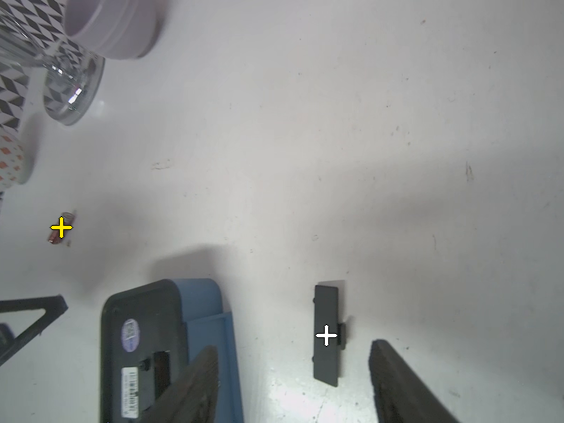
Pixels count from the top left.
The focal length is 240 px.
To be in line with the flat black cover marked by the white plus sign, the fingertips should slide 3.5 cm right.
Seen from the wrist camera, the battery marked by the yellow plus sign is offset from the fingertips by 28.0 cm left.
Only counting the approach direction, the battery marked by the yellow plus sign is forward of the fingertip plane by 21.1 cm.
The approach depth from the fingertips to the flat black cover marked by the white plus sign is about 3.9 cm.
